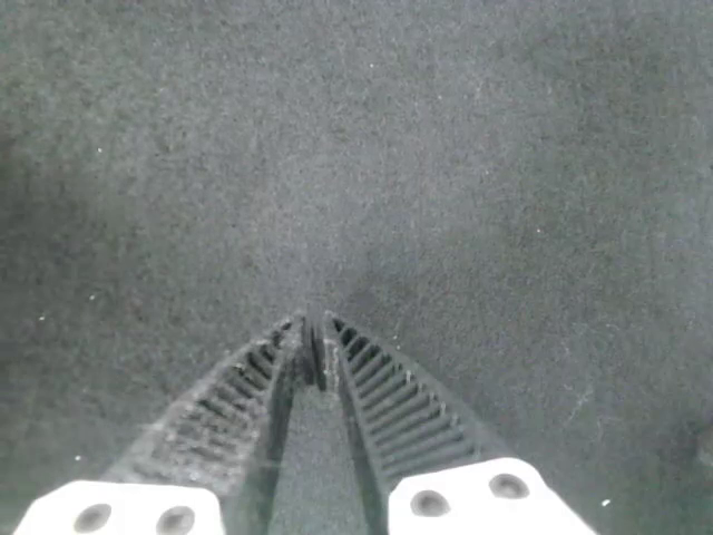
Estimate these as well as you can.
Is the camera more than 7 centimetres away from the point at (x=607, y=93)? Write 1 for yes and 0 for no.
1
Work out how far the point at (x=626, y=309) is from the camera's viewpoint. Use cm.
Its depth is about 15.4 centimetres.
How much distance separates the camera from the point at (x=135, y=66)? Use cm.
15.0 centimetres or so.
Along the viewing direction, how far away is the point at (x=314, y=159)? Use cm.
Approximately 15.1 centimetres.
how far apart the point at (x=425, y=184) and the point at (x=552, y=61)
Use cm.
5.5 centimetres or so.
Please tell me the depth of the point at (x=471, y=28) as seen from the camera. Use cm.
15.6 centimetres, roughly.
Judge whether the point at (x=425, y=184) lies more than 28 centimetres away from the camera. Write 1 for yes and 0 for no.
0
